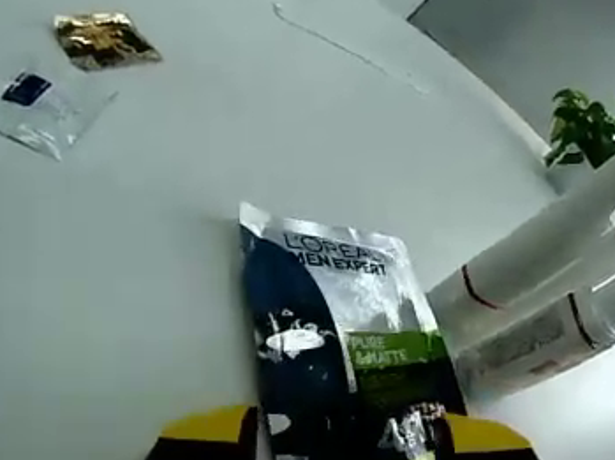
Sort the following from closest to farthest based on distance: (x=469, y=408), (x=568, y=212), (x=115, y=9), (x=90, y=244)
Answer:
(x=90, y=244) < (x=568, y=212) < (x=469, y=408) < (x=115, y=9)

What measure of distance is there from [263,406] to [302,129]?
0.613 feet

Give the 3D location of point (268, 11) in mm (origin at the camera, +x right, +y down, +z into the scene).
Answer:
(-50, -249, 372)

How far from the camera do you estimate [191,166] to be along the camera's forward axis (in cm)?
17.9

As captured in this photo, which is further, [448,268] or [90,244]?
[448,268]

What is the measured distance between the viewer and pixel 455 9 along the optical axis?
281.5 centimetres

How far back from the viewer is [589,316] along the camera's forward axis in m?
0.133

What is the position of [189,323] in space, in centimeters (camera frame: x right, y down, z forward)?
(-4.5, 3.5, 13.3)

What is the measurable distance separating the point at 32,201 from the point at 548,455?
0.347 m

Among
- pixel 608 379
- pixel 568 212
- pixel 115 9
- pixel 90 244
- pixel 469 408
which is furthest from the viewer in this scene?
pixel 608 379

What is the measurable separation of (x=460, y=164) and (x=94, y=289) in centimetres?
40.1

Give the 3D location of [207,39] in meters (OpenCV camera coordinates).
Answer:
(-0.083, -0.151, 0.261)

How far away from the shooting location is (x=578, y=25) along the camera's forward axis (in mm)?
1931

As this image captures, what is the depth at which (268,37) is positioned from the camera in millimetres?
323

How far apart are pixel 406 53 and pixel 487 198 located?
0.371m

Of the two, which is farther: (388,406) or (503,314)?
(503,314)

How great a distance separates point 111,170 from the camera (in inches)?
5.96

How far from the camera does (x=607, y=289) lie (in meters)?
0.131

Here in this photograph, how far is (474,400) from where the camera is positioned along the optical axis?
189 millimetres

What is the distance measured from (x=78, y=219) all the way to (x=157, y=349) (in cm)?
6.2

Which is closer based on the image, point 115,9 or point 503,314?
point 503,314

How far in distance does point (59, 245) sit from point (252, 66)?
21.0cm

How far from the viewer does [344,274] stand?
18.7cm
